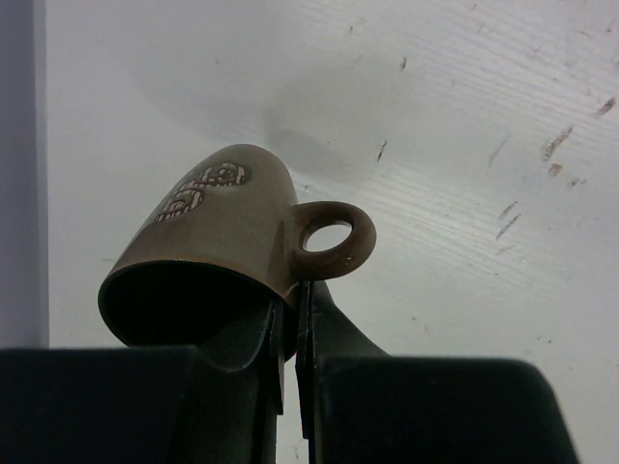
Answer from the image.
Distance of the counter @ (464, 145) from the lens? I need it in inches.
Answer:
8.4
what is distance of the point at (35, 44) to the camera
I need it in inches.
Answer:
9.0
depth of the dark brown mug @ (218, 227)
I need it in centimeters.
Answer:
11.6
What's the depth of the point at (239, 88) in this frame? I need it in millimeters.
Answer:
219
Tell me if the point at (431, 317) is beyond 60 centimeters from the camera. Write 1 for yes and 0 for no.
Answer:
0
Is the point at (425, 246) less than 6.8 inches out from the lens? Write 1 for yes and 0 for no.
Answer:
0
